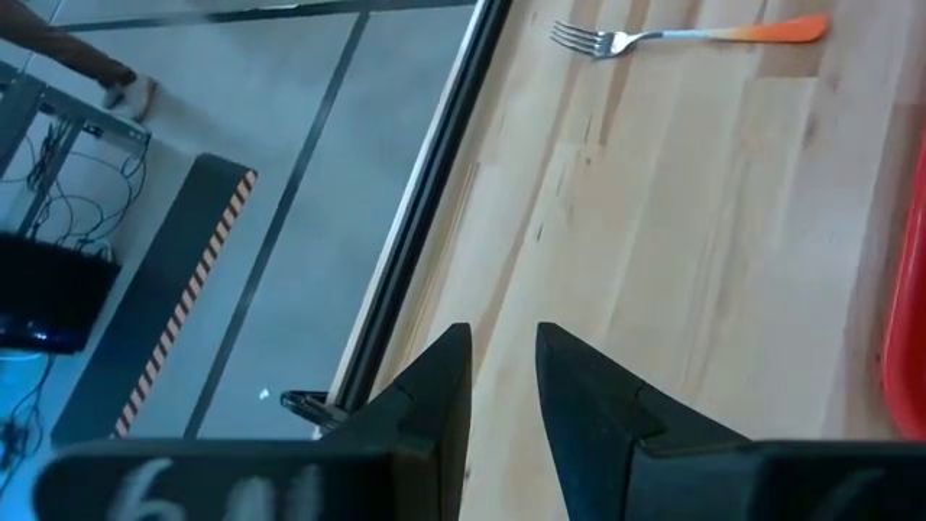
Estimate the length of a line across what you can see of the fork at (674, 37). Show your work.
Real size ≈ 21.2 cm
Endpoints: (553, 40), (823, 34)
Apparent size = sqrt((823 - 553)^2 + (40 - 34)^2) = 270 px
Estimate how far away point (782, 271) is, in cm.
30.9
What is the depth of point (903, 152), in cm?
29.8
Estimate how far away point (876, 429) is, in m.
0.265
